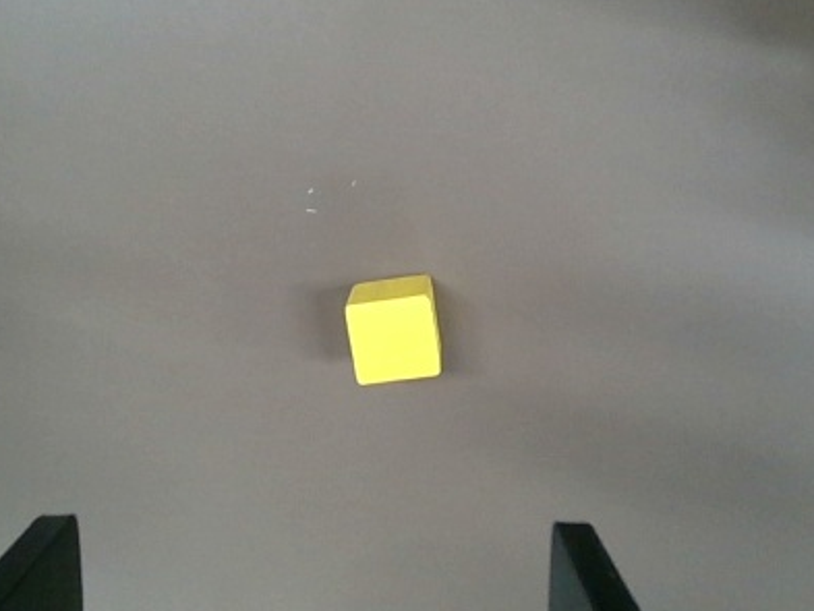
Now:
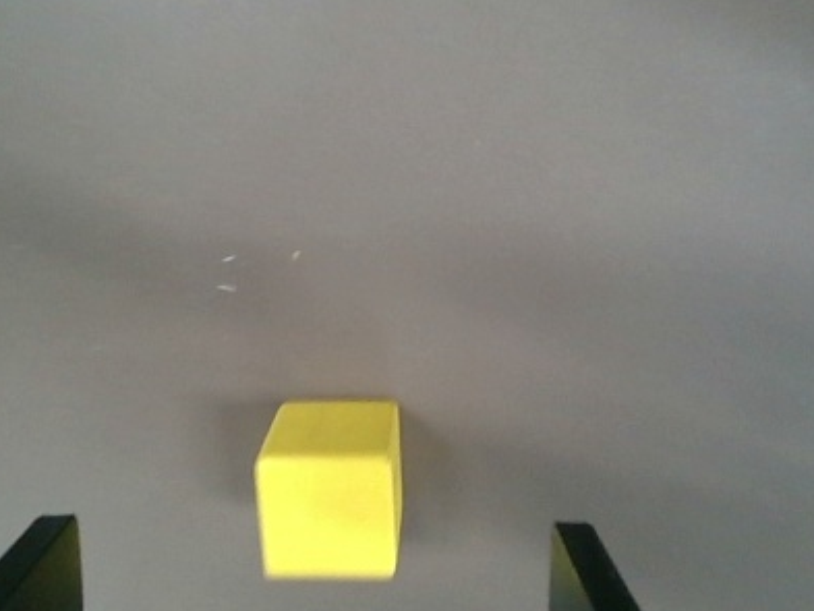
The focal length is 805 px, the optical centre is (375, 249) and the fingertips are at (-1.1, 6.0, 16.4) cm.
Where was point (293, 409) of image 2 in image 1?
[363, 285]
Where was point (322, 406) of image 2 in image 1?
[382, 281]
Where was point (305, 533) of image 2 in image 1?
[381, 352]
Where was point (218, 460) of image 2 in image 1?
[316, 329]
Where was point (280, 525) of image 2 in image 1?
[363, 347]
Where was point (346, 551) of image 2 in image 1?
[408, 364]
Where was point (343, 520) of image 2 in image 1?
[404, 341]
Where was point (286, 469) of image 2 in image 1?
[364, 309]
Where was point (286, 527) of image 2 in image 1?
[367, 348]
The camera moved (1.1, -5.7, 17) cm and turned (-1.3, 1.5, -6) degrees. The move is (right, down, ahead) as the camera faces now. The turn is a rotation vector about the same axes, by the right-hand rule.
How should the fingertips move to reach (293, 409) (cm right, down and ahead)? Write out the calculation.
In image 1: (363, 285)
Lens distortion: small
Corrected for the turn = (363, 285) rotated by (1.3, -1.5, 6) degrees = (339, 264)
Shift in y = 264 - 409 = -145 px
Pixels from centre = 264 - 249 = 15 px
Depth = (focal length * move down - pixels from centre * move ahead) / shift = (805 * (-5.7) - 15 * 17) / (-145) = (-4588.5 - 255) / (-145) = -4843.5 / (-145) = 33.4 cm
Right of the camera = (x - centre x) * depth / focal length = (293 - 375) * 33.4 / 805 = -3.4 cm
Down from the camera = (y - centre y) * depth / focal length = (409 - 249) * 33.4 / 805 = 6.6 cm
From the fingertips = (right, down, depth) - fingertips = (-3.4, 6.6, 33.4) - (-1.1, 6.0, 16.4) = (-2.3, 0.6, 17.0) cm
Between the fingers? no
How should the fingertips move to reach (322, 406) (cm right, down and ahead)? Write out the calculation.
In image 1: (382, 281)
Lens distortion: small
Corrected for the turn = (382, 281) rotated by (1.3, -1.5, 6) degrees = (359, 262)
Shift in y = 262 - 406 = -144 px
Pixels from centre = 262 - 249 = 13 px
Depth = (focal length * move down - pixels from centre * move ahead) / shift = (805 * (-5.7) - 13 * 17) / (-144) = (-4588.5 - 221) / (-144) = -4809.5 / (-144) = 33.4 cm
Right of the camera = (x - centre x) * depth / focal length = (322 - 375) * 33.4 / 805 = -2.2 cm
Down from the camera = (y - centre y) * depth / focal length = (406 - 249) * 33.4 / 805 = 6.5 cm
From the fingertips = (right, down, depth) - fingertips = (-2.2, 6.5, 33.4) - (-1.1, 6.0, 16.4) = (-1.1, 0.5, 17.0) cm
Between the fingers? no
